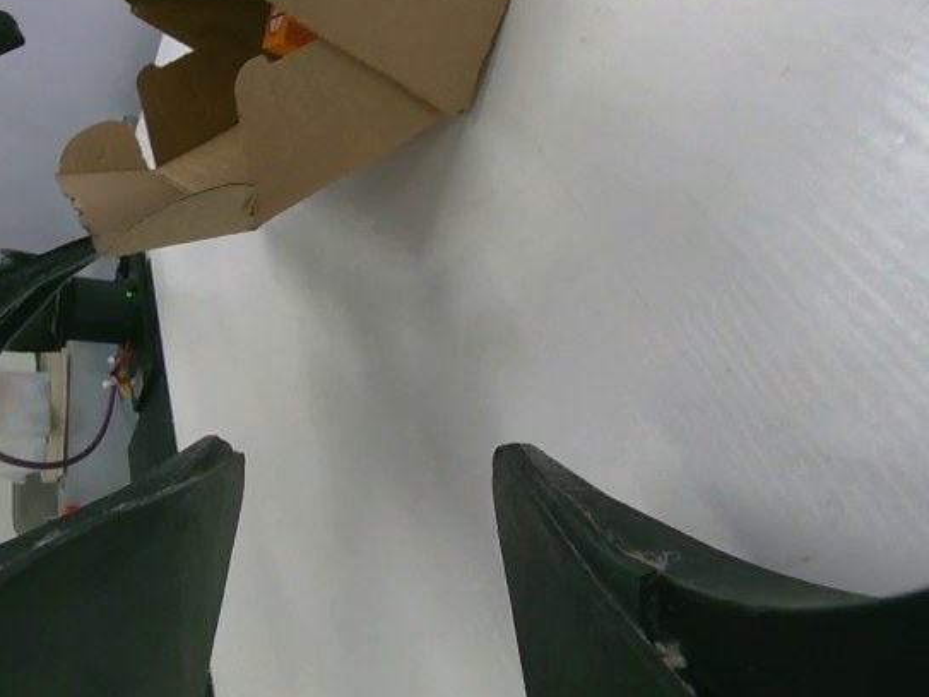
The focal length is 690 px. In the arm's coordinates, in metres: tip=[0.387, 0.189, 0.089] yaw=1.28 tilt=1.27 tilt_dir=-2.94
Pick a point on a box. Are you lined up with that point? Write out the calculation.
Box: pixel (254, 132)
Where the gripper would land if lowered vertically: (620, 463)
Gap right in the picture ~ -0.075 m
Gap up in the picture ~ 0.108 m
Picture right, in the arm's axes = (cos(yaw), sin(yaw)) = (cos(1.28), sin(1.28)) = (0.287, 0.958)
Picture up, in the arm's axes = (-sin(yaw), cos(yaw)) = (-0.958, 0.287)
Move = gap right * picture right + gap up * picture up = -0.075 * (0.287, 0.958) + 0.108 * (-0.958, 0.287) = (-0.125, -0.041) m
New position = tip + move = (0.387, 0.189) + (-0.125, -0.041) = (0.262, 0.148) m
Length of the move = sqrt((-0.125)**2 + (-0.041)**2) = 0.132 m
Lined up (within 0.02 m)? 0.132 >= 0.02, so no
